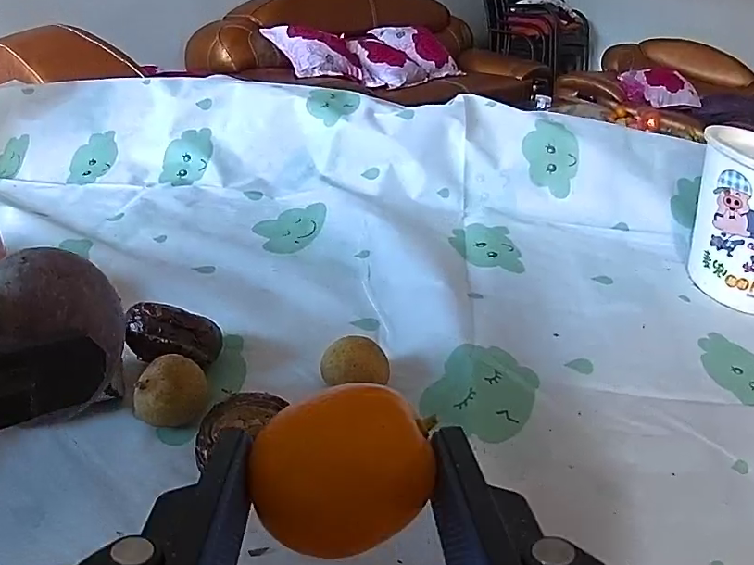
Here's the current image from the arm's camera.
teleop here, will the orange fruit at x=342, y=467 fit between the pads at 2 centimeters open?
Nope.
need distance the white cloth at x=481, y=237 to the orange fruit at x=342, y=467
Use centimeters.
Approx. 27.3 centimeters.
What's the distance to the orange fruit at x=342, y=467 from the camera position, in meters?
Approx. 0.104 meters.
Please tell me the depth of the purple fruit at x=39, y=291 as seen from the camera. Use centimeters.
Approx. 12.7 centimeters.
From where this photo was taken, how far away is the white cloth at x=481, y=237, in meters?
Approx. 0.352 meters.
